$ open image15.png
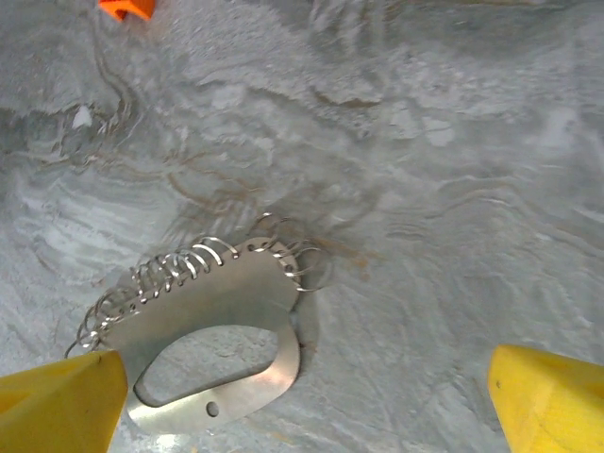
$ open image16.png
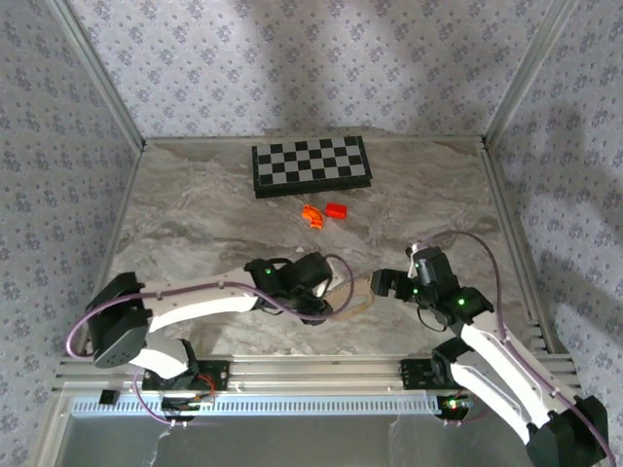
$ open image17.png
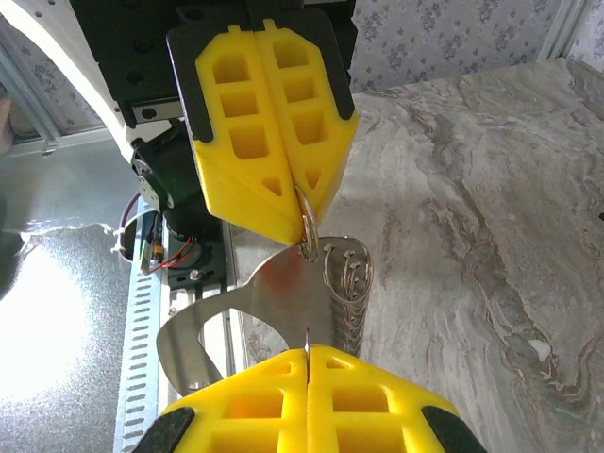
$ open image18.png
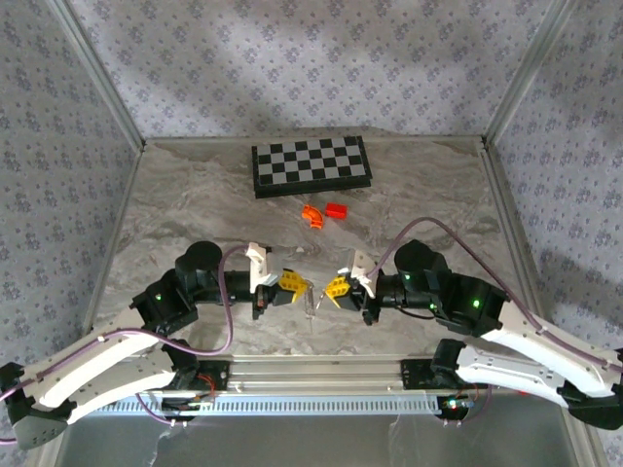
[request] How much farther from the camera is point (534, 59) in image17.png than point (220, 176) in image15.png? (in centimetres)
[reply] 59
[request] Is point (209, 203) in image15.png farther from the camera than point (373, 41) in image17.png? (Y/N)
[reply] N
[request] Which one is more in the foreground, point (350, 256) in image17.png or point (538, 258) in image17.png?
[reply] point (350, 256) in image17.png
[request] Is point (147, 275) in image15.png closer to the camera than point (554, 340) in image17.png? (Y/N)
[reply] Y
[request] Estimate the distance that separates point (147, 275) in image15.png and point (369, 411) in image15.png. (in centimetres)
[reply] 15
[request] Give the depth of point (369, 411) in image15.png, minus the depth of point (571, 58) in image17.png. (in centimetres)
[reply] -60
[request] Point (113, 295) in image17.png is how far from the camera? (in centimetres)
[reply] 44
